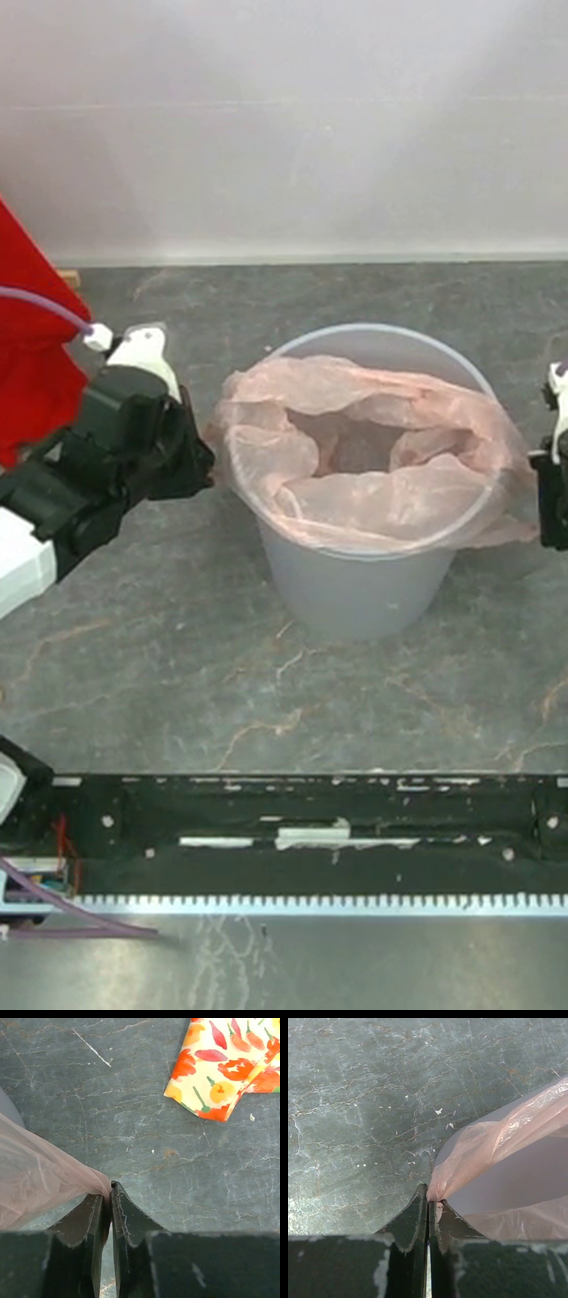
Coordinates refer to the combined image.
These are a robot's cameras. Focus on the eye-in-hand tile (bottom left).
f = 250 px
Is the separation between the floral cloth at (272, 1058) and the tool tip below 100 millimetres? no
